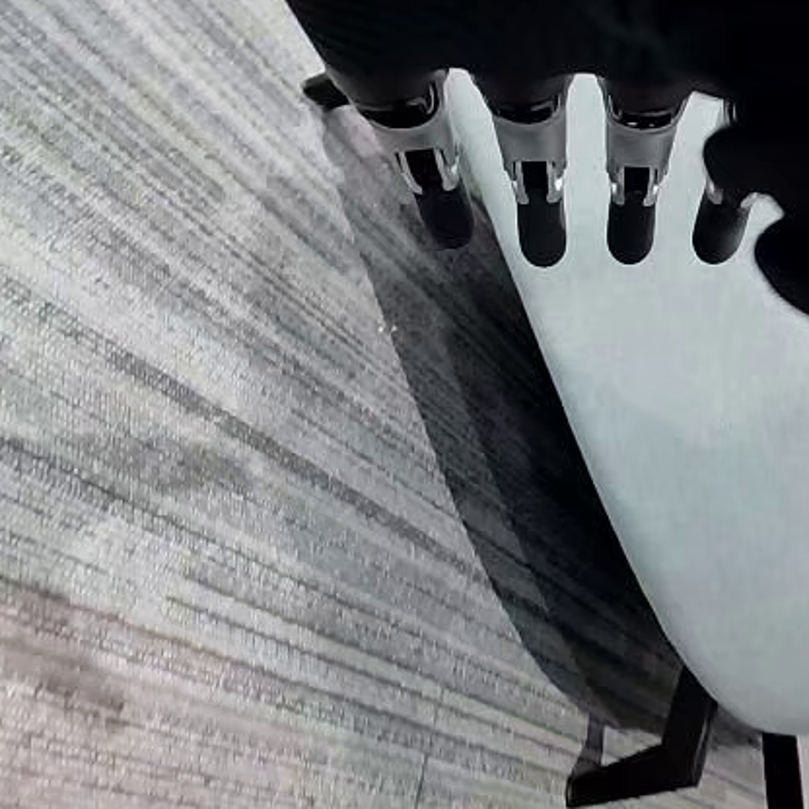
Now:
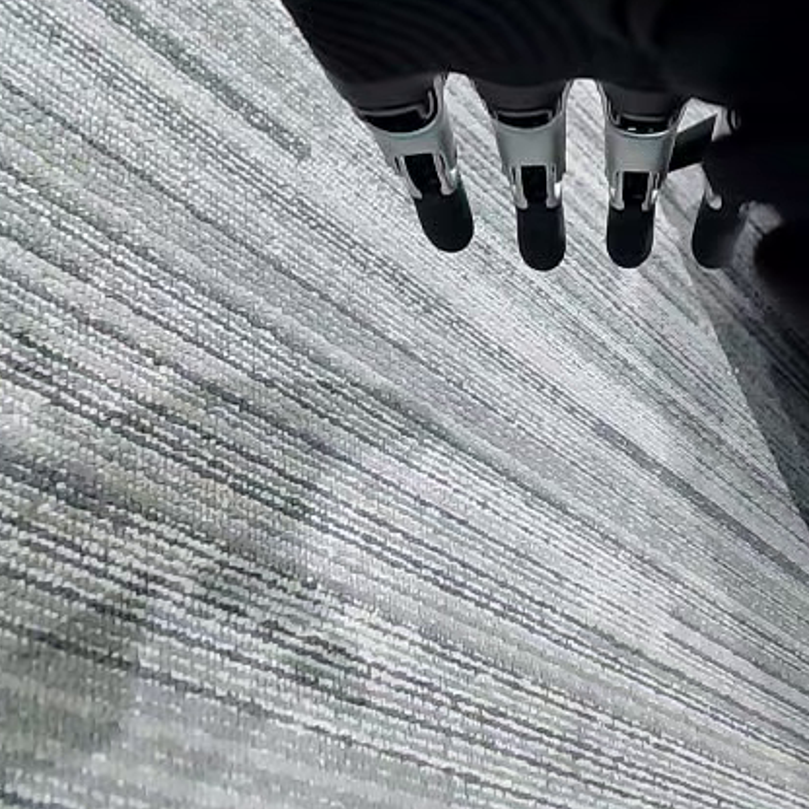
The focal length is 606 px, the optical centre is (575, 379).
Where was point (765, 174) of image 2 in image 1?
on the gripper
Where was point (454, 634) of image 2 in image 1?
out of view
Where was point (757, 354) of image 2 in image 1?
[432, 317]
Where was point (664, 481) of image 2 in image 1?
[230, 426]
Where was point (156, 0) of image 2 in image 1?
out of view
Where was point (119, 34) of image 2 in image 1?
out of view
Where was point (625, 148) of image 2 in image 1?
moved
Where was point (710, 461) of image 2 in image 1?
[319, 414]
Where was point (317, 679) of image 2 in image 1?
out of view
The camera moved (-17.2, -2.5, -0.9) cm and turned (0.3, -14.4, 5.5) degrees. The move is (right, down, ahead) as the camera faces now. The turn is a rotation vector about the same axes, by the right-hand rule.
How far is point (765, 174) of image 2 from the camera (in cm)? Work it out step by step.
In image 1: it moves with the camera, so can't triangulate
Estimated depth: about 6.1 cm
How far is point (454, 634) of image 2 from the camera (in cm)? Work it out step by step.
In image 1: out of view, so can't triangulate
Estimated depth: about 28.3 cm
